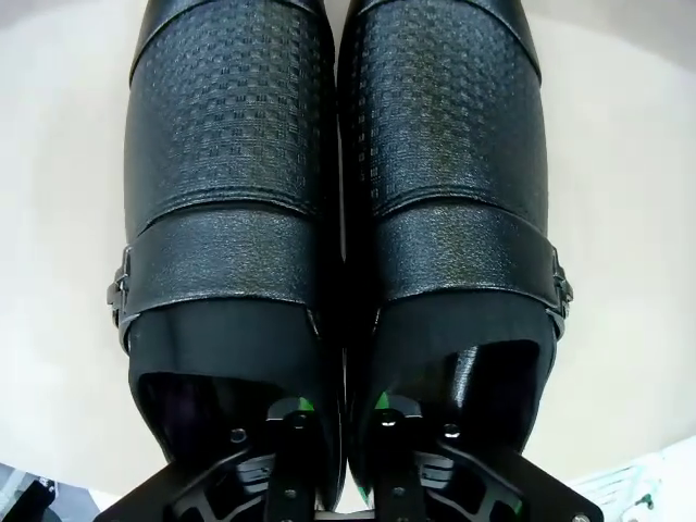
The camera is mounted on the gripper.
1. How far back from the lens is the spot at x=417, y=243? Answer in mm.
The camera is separated from the spot at x=417, y=243 by 103 millimeters.
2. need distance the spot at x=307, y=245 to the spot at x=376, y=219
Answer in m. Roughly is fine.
The distance separating the spot at x=307, y=245 and the spot at x=376, y=219 is roughly 0.02 meters.
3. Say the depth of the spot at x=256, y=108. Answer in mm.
The spot at x=256, y=108 lies at roughly 106 millimeters from the camera.
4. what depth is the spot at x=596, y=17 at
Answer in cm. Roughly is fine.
Along the camera's viewing axis, the spot at x=596, y=17 is 15 centimeters out.
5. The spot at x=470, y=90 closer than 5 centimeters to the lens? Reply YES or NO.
NO.
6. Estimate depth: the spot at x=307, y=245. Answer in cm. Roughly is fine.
The distance between the lens and the spot at x=307, y=245 is 11 centimeters.
